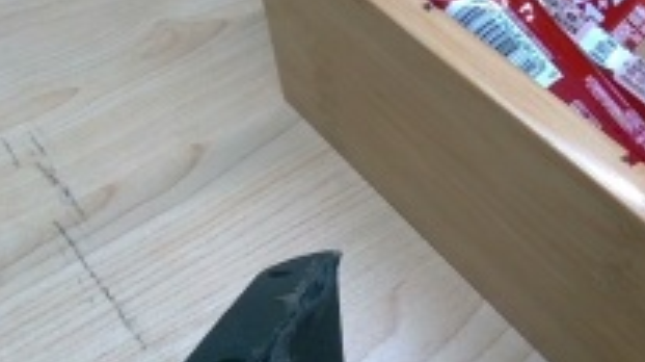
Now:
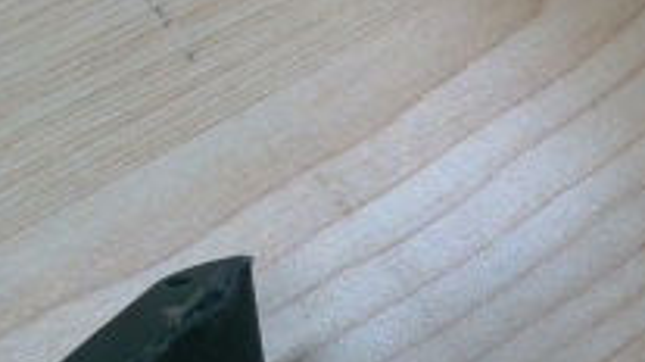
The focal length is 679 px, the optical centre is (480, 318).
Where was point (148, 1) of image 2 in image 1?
[131, 331]
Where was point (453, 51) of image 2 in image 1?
out of view
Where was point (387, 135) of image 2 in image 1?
out of view
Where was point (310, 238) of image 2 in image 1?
out of view
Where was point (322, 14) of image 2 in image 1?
hidden
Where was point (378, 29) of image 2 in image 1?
hidden
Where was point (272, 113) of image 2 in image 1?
out of view
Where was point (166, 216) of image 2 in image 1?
out of view
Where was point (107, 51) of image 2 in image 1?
out of view
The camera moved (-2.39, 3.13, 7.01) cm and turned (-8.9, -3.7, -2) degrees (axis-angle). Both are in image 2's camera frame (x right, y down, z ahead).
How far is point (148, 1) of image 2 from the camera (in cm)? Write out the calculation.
Match in image 1: (131, 331)
Lens distortion: small
With the camera's turn undone = (131, 331) rotated by (8.9, 3.7, 2) degrees = (183, 215)
Disparity in y = 215 - 1 = 214 px
Pixels from centre = 215 - 318 = -103 px
Depth = (focal length · move down - pixels from centre · move ahead) / disparity = (679 · 3.13 - (-103) · 7.01) / 214 = (2125.27 - (-722.03)) / 214 = 2847.3 / 214 = 13.3 cm
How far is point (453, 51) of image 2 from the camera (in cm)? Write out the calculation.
Match in image 1: out of view, so can't triangulate
Estimated depth ≈ 12.8 cm
